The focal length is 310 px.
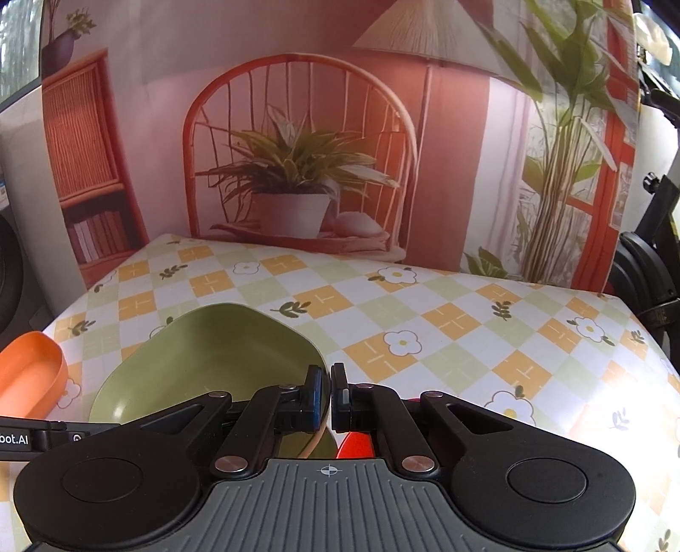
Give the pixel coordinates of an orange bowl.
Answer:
(30, 378)

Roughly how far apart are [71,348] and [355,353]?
1.153ft

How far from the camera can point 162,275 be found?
0.446m

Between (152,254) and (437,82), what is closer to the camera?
(437,82)

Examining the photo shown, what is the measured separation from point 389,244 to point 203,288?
348 millimetres

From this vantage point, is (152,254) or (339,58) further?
(152,254)

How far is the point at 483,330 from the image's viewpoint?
1.148 ft

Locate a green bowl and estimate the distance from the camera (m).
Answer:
(212, 360), 0.195 m

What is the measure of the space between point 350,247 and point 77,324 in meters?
0.484

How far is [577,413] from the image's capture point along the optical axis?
0.769 ft

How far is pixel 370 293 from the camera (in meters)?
0.414

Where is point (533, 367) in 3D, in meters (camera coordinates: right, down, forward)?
(0.234, 0.079, 0.295)

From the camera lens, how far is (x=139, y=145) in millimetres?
470

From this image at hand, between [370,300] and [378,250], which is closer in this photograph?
[370,300]

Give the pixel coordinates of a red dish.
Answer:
(354, 444)

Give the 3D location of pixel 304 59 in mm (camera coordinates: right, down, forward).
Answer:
(-32, -362, 387)

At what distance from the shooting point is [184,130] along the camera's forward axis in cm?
46.0

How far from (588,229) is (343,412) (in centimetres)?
68.8

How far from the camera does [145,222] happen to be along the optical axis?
1.919 feet

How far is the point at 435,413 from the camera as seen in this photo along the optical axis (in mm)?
78

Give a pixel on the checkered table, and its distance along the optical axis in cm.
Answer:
(467, 322), 36.3 cm
